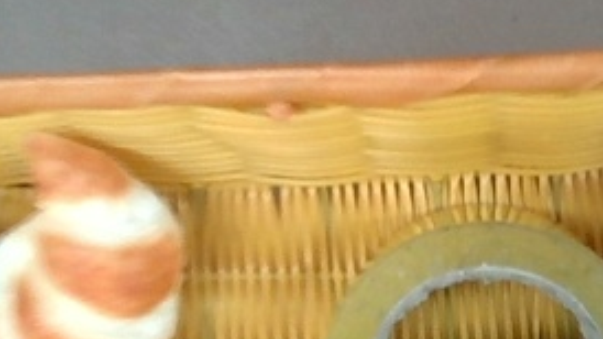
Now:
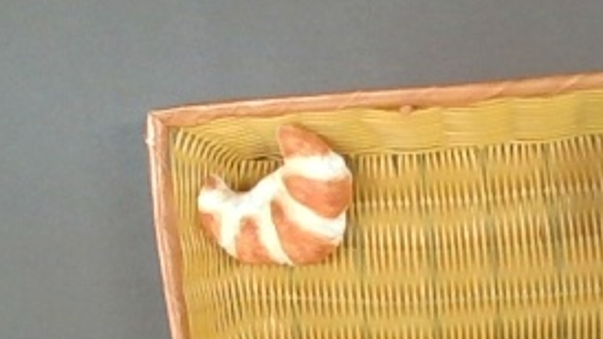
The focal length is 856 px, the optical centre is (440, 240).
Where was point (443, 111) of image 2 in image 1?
[357, 114]
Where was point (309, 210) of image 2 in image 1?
[84, 304]
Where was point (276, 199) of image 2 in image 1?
[24, 279]
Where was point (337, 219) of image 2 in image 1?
[150, 315]
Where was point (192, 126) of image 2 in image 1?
out of view
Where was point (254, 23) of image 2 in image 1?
out of view
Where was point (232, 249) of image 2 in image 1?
out of view
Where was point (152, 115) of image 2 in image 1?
out of view
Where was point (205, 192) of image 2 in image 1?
out of view
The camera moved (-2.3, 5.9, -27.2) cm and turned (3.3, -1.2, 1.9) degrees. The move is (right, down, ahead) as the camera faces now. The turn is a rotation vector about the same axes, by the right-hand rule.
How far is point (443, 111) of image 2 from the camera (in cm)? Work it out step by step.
Match in image 1: (357, 114)
Lens distortion: small
Without the rotation = (357, 114) rotated by (-3.3, 1.2, -1.9) degrees = (372, 167)
Disparity in x = 372 - 443 = -71 px
Pixels from centre = 372 - 440 = -68 px
Depth = (focal length * move right - pixels from centre * move ahead) / disparity = (856 * (-2.3) - (-68) * (-27.2)) / (-71) = (-1968.8 - 1849.6) / (-71) = -3818.4 / (-71) = 53.8 cm
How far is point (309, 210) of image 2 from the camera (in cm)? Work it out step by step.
Match in image 1: (84, 304)
Lens distortion: small
Without the rotation = (84, 304) rotated by (-3.3, 1.2, -1.9) degrees = (106, 365)
Disparity in x = 106 - 309 = -203 px
Pixels from centre = 106 - 440 = -334 px
Depth = (focal length * move right - pixels from centre * move ahead) / disparity = (856 * (-2.3) - (-334) * (-27.2)) / (-203) = (-1968.8 - 9084.8) / (-203) = -11053.6 / (-203) = 54.5 cm
